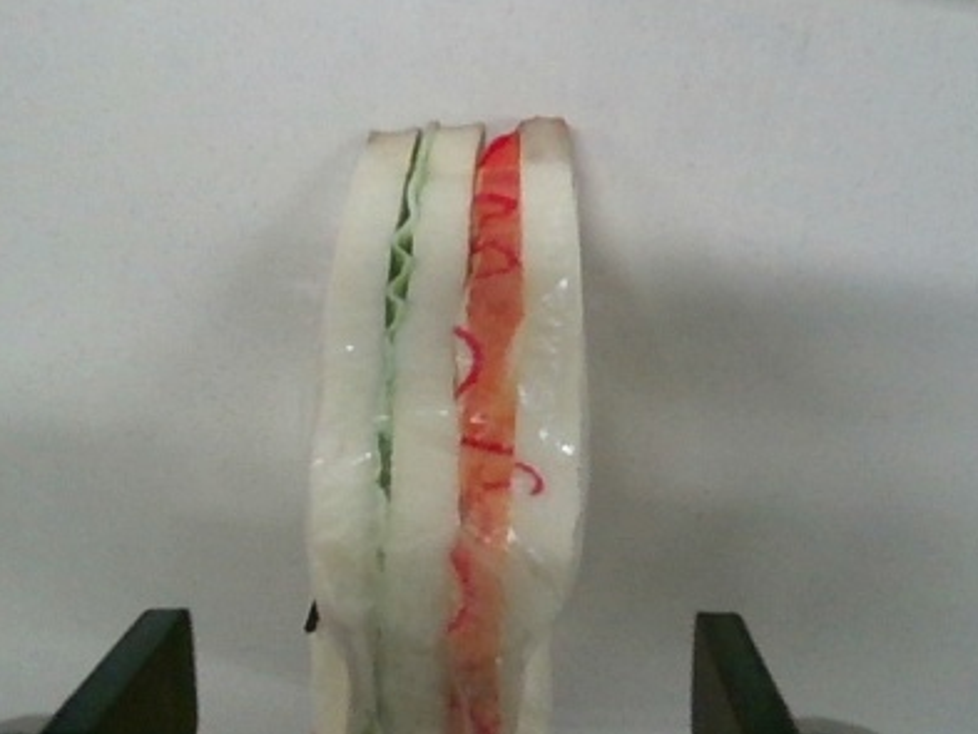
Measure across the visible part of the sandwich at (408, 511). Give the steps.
Real size: about 4.6 cm
Opposite edges: (307, 511), (583, 511)
Size in pixels = 583 - 307 = 276 px
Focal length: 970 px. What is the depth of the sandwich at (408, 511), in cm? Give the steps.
Distance from the camera = focal length * real size / size in pixels = 970 * 4.6 / 276 = 16.2 cm
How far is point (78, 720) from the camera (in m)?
0.118
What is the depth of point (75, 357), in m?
0.237
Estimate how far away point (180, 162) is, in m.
0.225
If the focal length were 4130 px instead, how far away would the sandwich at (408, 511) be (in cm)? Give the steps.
Distance from the camera = focal length * real size / size in pixels = 4130 * 4.6 / 276 = 68.8 cm
